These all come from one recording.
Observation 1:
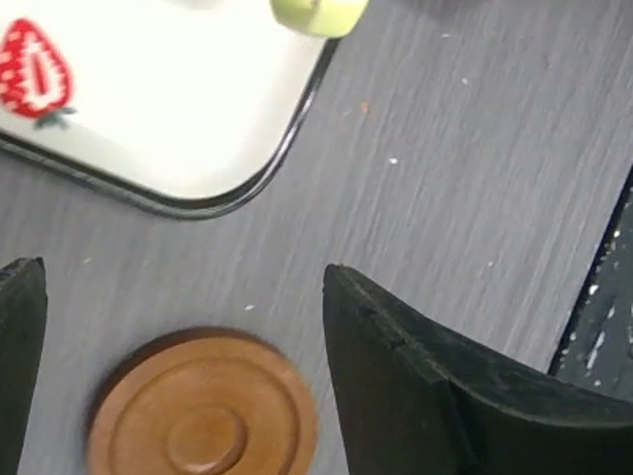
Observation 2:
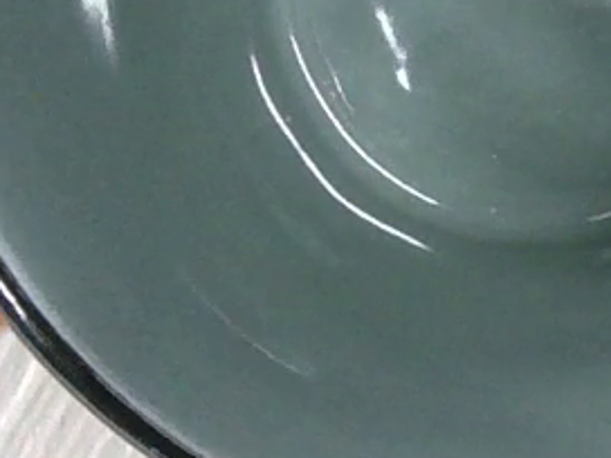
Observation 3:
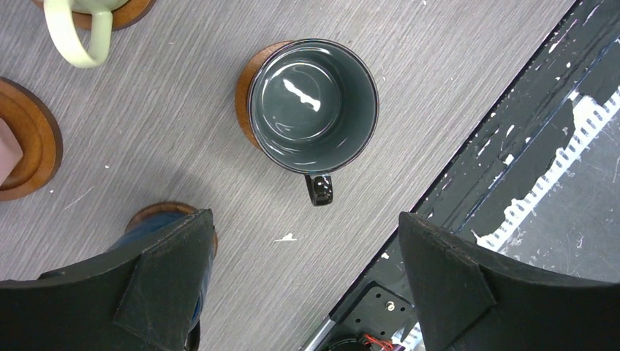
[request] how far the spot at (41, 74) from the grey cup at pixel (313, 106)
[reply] 9.2 inches
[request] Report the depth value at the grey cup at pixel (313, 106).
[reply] 11.8 inches
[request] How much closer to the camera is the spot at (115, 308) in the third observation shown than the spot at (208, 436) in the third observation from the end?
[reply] 9.8 inches
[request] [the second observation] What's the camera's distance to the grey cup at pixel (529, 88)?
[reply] 5.9 inches
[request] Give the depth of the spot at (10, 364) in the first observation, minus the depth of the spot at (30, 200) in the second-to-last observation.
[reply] 0.8 inches
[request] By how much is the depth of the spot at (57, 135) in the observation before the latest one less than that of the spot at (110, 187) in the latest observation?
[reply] 7.7 inches
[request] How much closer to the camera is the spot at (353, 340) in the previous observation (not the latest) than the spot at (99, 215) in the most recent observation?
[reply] 7.5 inches
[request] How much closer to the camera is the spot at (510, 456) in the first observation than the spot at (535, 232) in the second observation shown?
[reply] 3.1 inches
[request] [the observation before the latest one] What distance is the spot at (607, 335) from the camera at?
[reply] 4.4 inches
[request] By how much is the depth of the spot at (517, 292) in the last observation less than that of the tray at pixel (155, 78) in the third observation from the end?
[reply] 8.2 inches
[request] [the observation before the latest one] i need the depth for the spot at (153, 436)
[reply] 3.4 inches
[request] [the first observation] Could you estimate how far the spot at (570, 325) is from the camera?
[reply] 15.5 inches
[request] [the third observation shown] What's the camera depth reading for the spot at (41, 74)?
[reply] 10.4 inches
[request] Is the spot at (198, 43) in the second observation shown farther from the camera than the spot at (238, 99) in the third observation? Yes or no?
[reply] no
